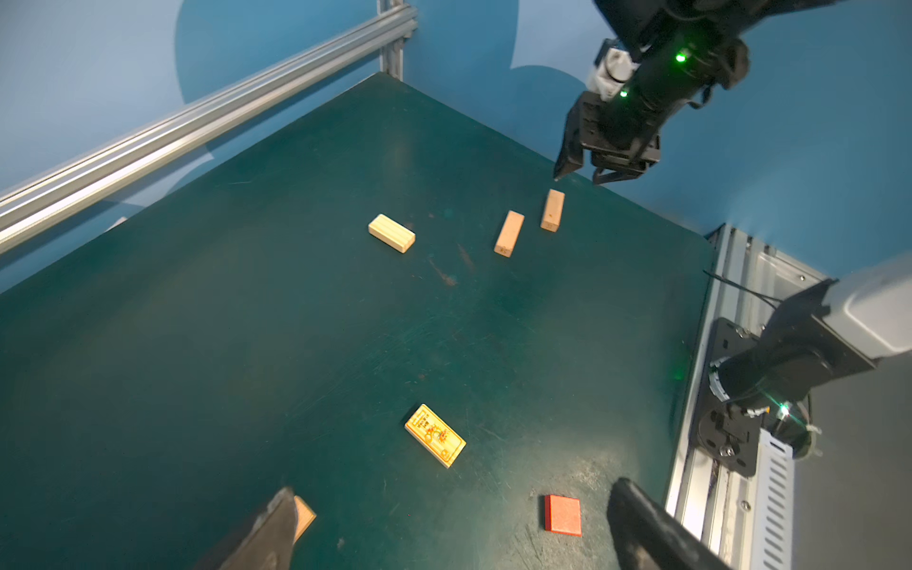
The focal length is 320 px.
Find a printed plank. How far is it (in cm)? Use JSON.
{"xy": [435, 442], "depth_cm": 32.6}
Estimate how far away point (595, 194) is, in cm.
57.1
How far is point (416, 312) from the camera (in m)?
0.409
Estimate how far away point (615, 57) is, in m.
0.353
